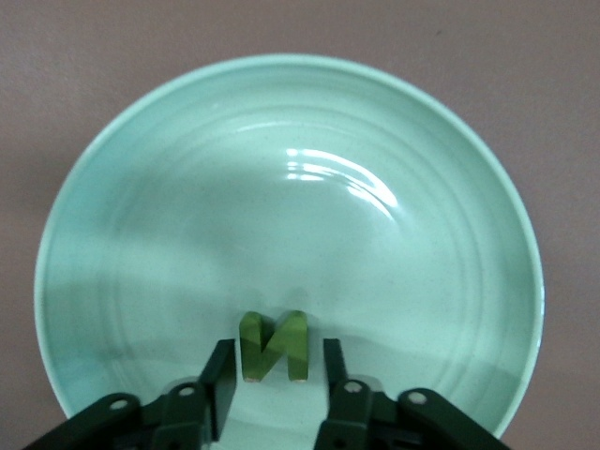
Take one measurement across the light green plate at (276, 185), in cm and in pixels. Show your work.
True span ≈ 19.2 cm
Opposite edges: (38, 255), (536, 248)
Span in the image = √((536 - 38)² + (255 - 248)²) = 498 px
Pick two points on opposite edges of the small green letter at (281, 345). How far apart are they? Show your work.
True span ≈ 2.8 cm
Opposite edges: (241, 347), (307, 345)
Span in the image = √((307 - 241)² + (347 - 345)²) = 66 px
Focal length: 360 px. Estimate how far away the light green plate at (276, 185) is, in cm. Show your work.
Depth = focal length × true span / span in the image = 360 × 19.2 / 498 = 13.9 cm
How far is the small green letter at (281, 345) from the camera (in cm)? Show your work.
Depth = focal length × true span / span in the image = 360 × 2.8 / 66 = 15.3 cm
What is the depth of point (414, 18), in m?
0.149
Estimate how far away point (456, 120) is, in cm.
13.3
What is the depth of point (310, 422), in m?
0.164
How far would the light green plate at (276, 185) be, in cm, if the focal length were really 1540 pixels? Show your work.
Depth = focal length × true span / span in the image = 1540 × 19.2 / 498 = 59.4 cm
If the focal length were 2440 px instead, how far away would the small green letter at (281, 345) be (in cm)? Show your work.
Depth = focal length × true span / span in the image = 2440 × 2.8 / 66 = 103.5 cm
